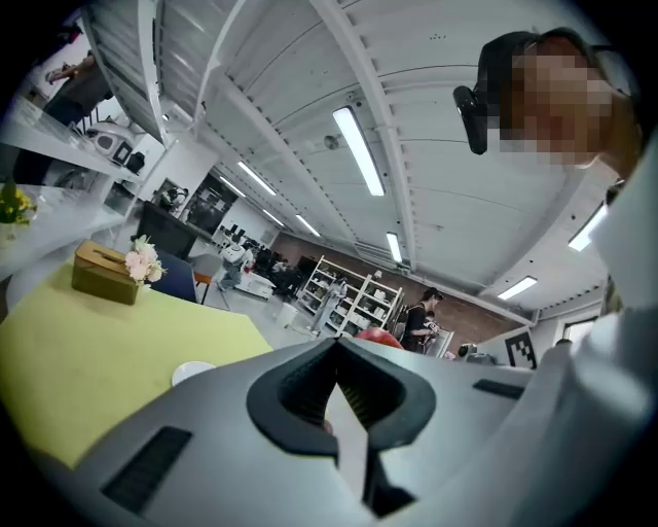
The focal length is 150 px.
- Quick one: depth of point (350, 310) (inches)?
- Close to 175.6 inches.
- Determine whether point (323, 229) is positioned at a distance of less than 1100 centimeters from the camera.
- Yes
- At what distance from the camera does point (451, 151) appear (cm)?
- Approximately 124.4 centimeters.
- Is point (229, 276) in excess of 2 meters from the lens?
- Yes
